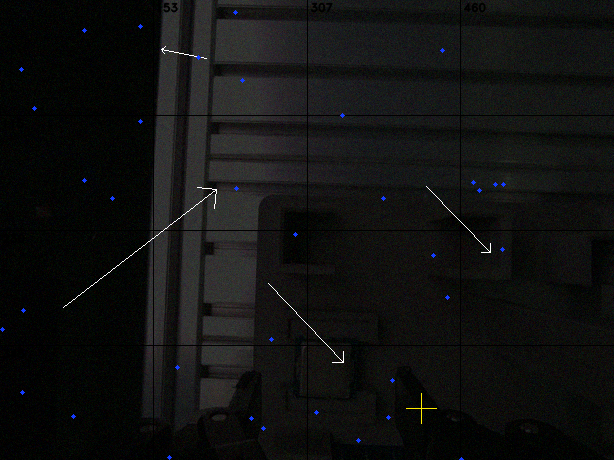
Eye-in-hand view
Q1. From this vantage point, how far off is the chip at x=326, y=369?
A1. 22.3 cm

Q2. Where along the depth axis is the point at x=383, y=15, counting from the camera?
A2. 25.5 cm

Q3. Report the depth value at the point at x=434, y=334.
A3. 23.7 cm

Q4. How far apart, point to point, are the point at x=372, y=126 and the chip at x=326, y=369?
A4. 15.7 cm

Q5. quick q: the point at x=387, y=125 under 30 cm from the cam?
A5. yep

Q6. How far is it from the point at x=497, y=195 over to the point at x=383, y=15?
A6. 14.3 cm

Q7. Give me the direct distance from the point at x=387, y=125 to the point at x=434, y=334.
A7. 13.9 cm

